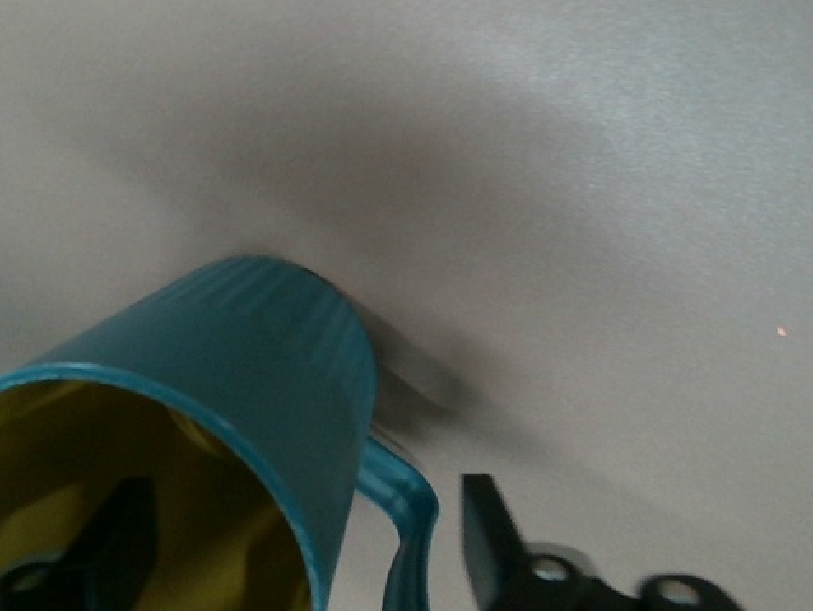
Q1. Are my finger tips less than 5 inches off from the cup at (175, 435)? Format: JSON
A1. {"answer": true}

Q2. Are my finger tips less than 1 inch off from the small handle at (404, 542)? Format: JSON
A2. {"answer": false}

